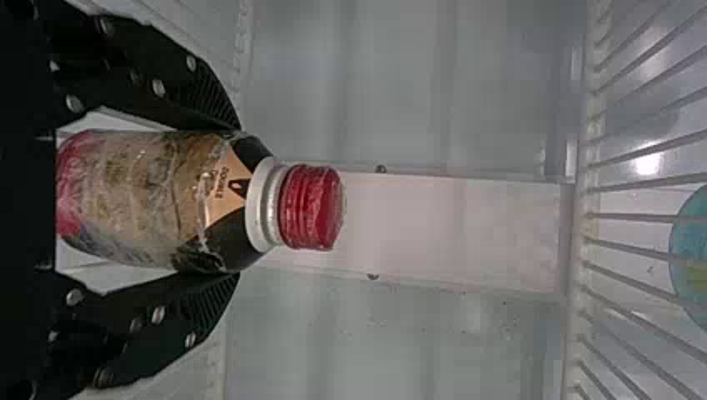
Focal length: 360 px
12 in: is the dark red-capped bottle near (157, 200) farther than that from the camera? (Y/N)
N
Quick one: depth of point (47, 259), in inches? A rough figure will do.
about 3 in
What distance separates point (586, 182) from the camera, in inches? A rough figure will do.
about 10 in
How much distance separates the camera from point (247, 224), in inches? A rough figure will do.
about 6 in
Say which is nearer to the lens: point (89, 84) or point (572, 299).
point (89, 84)
